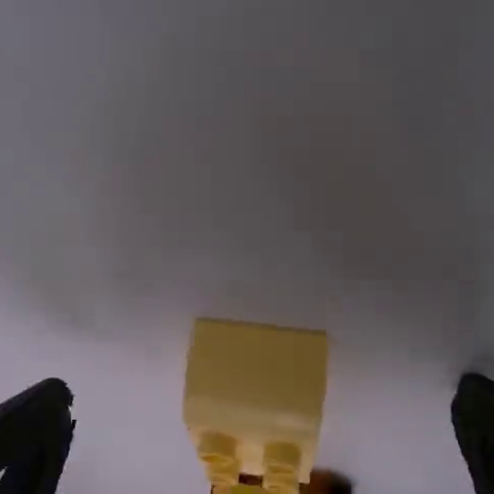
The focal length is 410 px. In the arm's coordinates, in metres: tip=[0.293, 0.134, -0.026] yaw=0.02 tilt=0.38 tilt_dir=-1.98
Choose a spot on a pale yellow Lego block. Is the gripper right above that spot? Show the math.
Pale yellow Lego block: at (255, 376)
Going straight down, the gripper lands at: (264, 399)
Gap right in the image ≈ -0.002 m
Gap up in the image ≈ 0.006 m
Image right, in the arm's axes = (cos(yaw), sin(yaw)) = (cos(0.02), sin(0.02)) = (1.000, 0.020)
Image up, in the arm's axes = (-sin(yaw), cos(yaw)) = (-0.020, 1.000)
Move = gap right × image right + gap up × image up = -0.002 × (1.000, 0.020) + 0.006 × (-0.020, 1.000) = (-0.002, 0.006) m
Target = tip + move = (0.293, 0.134) + (-0.002, 0.006) = (0.291, 0.140) m
Length of the move = √((-0.002)² + 0.006²) = 0.006 m
Lined up (within 0.02 m)? 0.006 < 0.02, so yes
